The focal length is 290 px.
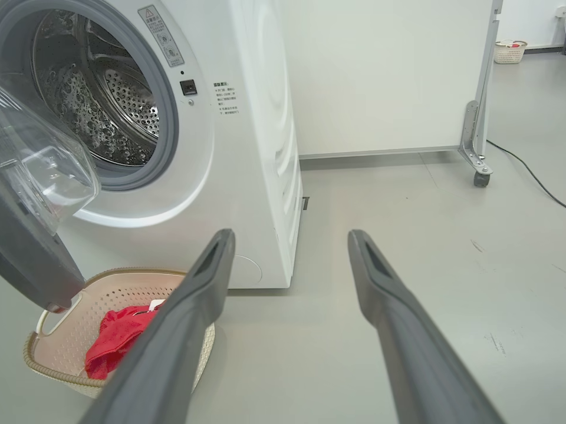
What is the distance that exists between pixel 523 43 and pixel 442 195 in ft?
9.444

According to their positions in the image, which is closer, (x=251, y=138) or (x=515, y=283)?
(x=251, y=138)

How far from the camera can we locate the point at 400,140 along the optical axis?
3.430 feet

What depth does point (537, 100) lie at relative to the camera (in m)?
1.563

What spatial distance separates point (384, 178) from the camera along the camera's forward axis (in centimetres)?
107.5

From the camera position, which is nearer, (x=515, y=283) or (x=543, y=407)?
(x=543, y=407)

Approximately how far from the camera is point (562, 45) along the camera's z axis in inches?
109.71

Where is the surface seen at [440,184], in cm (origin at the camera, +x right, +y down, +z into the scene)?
(52.4, -9.3, 97.9)

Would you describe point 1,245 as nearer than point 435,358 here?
No

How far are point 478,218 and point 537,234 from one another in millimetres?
138

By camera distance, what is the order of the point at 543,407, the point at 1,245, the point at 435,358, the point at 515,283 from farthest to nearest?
the point at 515,283 → the point at 543,407 → the point at 1,245 → the point at 435,358

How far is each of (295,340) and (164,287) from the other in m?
0.291

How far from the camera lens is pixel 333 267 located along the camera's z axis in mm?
723

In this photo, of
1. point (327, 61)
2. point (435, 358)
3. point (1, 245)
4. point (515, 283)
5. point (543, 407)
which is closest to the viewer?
point (435, 358)

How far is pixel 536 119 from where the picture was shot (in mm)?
1333

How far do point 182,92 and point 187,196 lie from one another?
0.183 metres

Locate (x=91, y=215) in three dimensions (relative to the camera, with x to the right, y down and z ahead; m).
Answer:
(-0.387, 0.008, 0.574)

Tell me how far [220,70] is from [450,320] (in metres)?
0.599

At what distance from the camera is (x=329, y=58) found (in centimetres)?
93.9

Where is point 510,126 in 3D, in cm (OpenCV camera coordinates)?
(101.3, -38.2, 130.4)

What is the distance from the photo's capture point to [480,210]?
0.830 meters

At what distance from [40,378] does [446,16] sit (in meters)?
1.341

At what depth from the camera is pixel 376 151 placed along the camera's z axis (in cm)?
108.2
